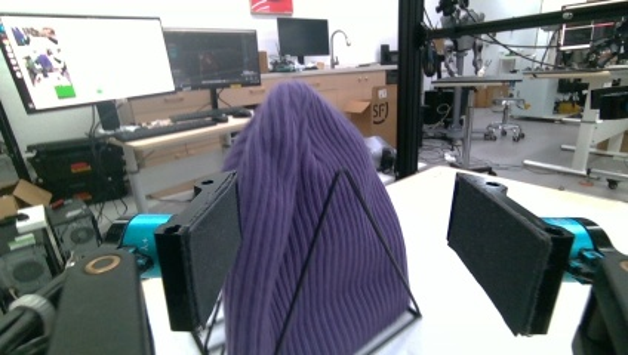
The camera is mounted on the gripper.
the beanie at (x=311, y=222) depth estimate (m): 0.23
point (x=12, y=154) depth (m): 2.25
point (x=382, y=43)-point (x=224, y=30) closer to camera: point (x=224, y=30)
